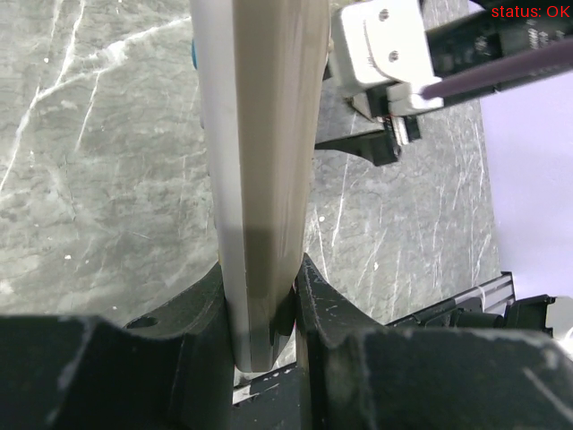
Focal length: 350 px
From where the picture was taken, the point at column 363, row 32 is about 0.171 meters away.
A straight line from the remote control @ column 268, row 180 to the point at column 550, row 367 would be 0.048 meters long.
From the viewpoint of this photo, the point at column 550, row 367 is 0.030 meters away.
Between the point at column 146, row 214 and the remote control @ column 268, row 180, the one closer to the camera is the remote control @ column 268, row 180.
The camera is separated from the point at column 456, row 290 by 0.563 meters.
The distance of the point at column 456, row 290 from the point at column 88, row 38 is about 0.577 meters.
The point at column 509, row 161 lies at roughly 0.717 meters from the camera.
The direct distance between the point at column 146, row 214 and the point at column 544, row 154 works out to 0.745 meters.
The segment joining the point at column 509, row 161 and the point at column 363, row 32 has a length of 0.692 meters.
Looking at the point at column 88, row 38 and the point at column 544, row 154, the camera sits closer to the point at column 88, row 38.
